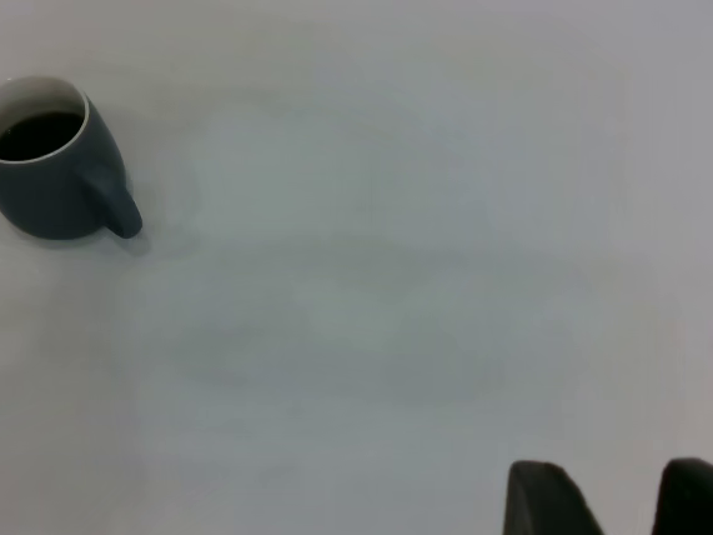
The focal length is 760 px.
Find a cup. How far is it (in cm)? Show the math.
Position in the image: (51, 188)
Endpoints: (14, 80), (81, 236)
Size in pixels = √((81 - 14)² + (236 - 80)²) = 170 px
Actual size ≈ 12.0 cm
Depth = focal length · actual size / size in pixels = 760 · 12.0 / 170 = 53.6 cm
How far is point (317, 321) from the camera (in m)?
0.549
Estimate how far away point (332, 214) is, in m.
0.598
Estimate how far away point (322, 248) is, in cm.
58.1
